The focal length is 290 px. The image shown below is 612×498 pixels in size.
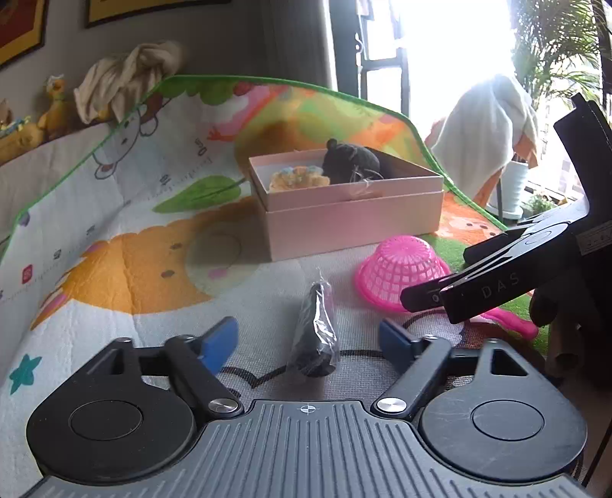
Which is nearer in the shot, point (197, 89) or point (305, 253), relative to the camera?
point (305, 253)

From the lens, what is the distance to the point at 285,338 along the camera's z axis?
187 millimetres

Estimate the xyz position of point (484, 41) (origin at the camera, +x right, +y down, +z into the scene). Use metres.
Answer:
(1.441, -1.718, 1.509)

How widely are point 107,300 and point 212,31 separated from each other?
123.5cm

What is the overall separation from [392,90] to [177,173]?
9.561 feet

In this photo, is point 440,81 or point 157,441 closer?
point 157,441

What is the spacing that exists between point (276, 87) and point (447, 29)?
8.190 feet

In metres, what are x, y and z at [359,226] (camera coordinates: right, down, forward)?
(0.051, -0.026, 0.278)

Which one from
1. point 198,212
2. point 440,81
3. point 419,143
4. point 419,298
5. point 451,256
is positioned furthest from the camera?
point 440,81

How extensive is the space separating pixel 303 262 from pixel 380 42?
327.3 centimetres

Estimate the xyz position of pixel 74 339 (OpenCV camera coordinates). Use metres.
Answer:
(-0.186, 0.070, 0.163)

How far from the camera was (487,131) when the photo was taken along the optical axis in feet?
3.044

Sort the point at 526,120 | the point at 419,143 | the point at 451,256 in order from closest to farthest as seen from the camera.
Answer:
the point at 451,256, the point at 419,143, the point at 526,120

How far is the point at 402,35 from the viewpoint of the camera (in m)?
2.139

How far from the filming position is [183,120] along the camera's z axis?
54.0cm

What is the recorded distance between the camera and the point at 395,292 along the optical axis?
20.2 cm

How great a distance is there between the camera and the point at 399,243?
0.220 metres

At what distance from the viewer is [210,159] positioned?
1.731ft

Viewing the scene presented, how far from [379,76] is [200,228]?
3.251m

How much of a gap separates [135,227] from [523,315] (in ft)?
1.517

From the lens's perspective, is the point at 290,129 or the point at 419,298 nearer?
the point at 419,298

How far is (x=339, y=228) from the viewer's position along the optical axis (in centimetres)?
27.3

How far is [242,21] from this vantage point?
941 millimetres
